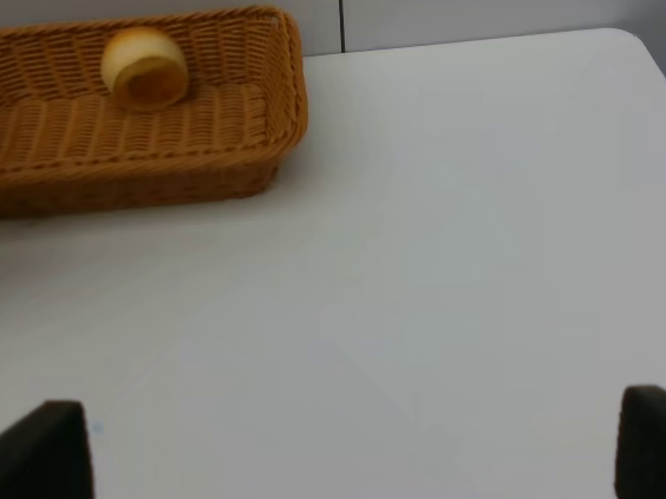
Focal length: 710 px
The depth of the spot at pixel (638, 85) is 26.0 inches.
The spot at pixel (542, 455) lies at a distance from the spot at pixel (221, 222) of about 11.8 inches.
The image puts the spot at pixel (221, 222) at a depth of 22.7 inches.
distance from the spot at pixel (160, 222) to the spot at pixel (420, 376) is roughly 9.9 inches
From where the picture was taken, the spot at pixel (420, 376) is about 18.4 inches away.
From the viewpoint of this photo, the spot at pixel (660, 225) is 21.3 inches away.
